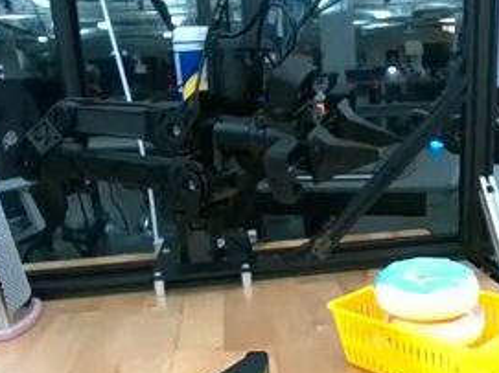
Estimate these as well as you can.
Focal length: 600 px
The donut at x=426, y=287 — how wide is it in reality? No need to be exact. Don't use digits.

Eight centimetres

